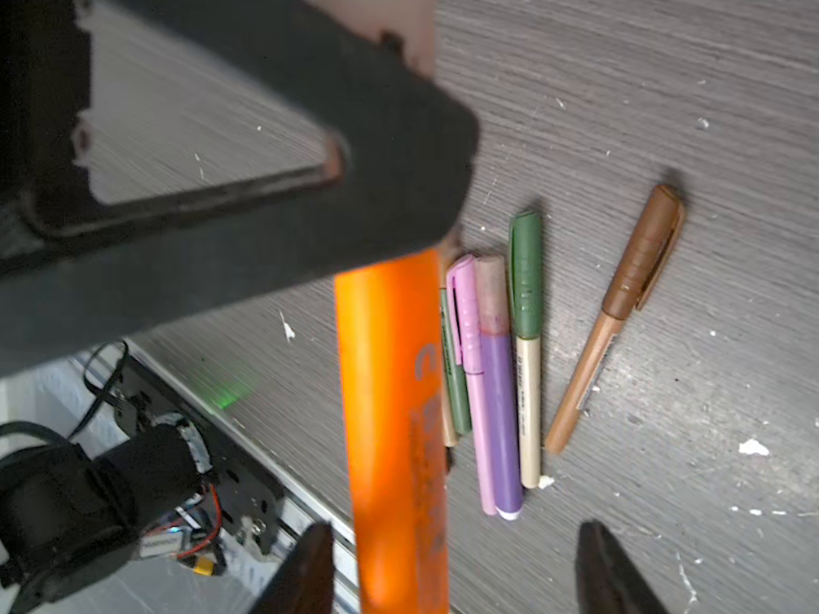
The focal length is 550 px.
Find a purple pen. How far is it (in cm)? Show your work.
Position in the image: (490, 266)
Edges: (488, 257), (507, 519)
Apparent span = sqrt((507 - 488)**2 + (519 - 257)**2) = 263 px
Actual span ~ 13.5 cm
Distance from the camera = focal length * actual span / apparent span = 550 * 13.5 / 263 = 28.2 cm
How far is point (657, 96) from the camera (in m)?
0.233
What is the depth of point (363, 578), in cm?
8.0
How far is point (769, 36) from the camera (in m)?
0.208
